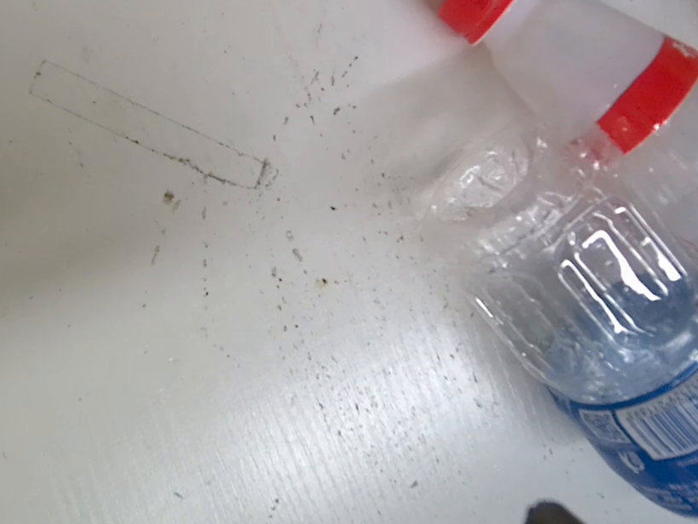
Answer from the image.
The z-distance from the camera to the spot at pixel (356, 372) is 21.8 cm.
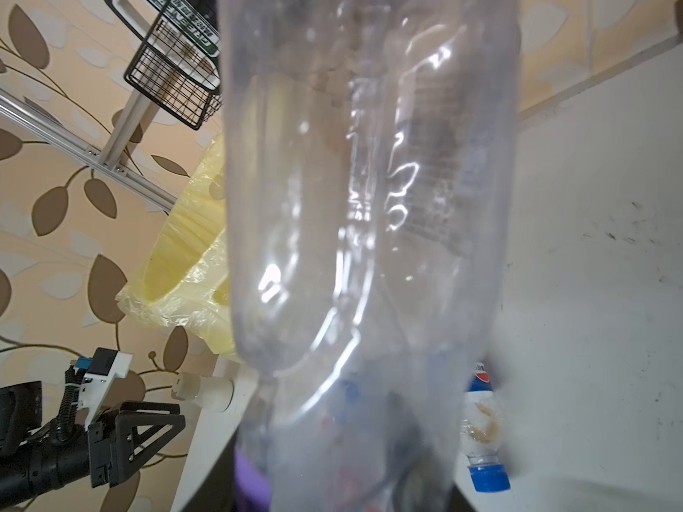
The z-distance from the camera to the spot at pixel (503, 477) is 26.9 cm.
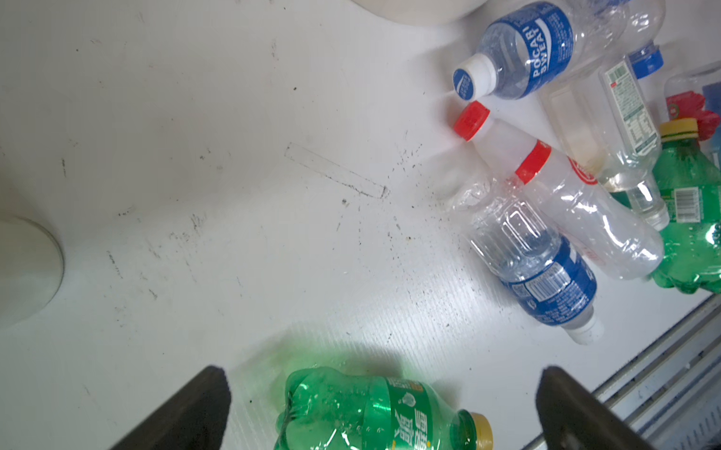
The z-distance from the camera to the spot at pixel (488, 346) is 28.9 cm.
